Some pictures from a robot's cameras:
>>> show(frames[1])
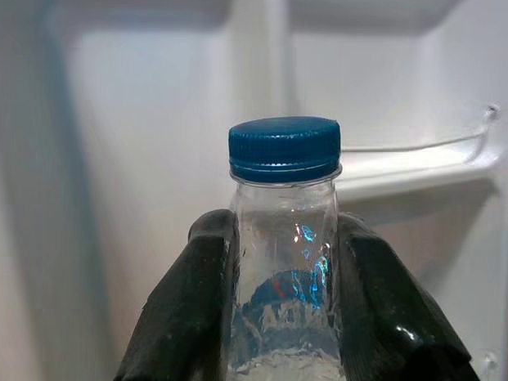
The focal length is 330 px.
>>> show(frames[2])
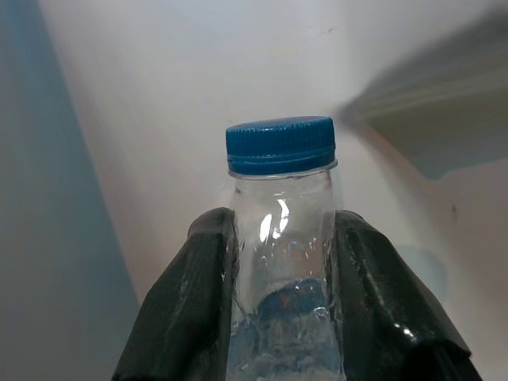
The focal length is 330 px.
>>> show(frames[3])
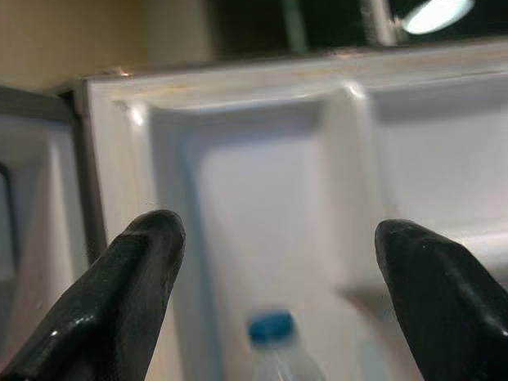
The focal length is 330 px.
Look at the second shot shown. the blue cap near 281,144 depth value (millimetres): 80
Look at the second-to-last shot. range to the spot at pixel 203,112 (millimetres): 106
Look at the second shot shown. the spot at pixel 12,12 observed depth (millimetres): 96
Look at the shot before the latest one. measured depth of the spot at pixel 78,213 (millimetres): 111
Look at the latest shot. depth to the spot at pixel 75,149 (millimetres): 260
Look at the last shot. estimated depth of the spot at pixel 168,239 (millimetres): 87
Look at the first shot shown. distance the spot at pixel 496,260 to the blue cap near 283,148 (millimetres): 235
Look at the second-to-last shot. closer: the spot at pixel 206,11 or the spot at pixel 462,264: spot at pixel 206,11
